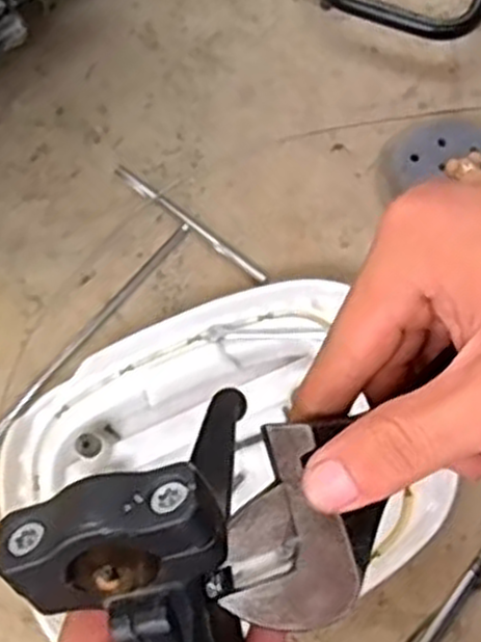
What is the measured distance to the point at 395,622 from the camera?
664 mm

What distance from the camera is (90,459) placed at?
2.376ft

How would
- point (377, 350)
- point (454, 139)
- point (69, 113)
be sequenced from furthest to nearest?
point (69, 113) → point (454, 139) → point (377, 350)

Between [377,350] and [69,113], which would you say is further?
[69,113]

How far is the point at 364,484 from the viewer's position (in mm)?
215

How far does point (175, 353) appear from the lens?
2.397 ft

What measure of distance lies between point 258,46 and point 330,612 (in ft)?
2.270

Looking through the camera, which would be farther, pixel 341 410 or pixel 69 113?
pixel 69 113

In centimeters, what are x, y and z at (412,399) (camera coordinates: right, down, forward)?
(4.5, 2.0, 21.2)

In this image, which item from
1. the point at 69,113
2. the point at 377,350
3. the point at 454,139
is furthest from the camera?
the point at 69,113

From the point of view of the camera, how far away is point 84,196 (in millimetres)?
809

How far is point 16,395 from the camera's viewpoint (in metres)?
0.766

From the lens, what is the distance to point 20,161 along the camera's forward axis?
0.828m

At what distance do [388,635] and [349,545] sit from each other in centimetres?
48.5

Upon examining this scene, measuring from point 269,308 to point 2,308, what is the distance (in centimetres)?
25.4

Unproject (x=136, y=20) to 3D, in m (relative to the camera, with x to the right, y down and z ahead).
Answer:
(-0.099, -0.295, 0.845)

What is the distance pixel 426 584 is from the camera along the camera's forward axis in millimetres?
662

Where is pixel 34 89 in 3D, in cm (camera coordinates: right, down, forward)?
(-19.5, -22.3, 84.5)

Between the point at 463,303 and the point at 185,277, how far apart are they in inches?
22.64

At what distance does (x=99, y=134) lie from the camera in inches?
32.45

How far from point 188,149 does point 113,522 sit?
646 mm

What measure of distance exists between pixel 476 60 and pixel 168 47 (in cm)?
30.0
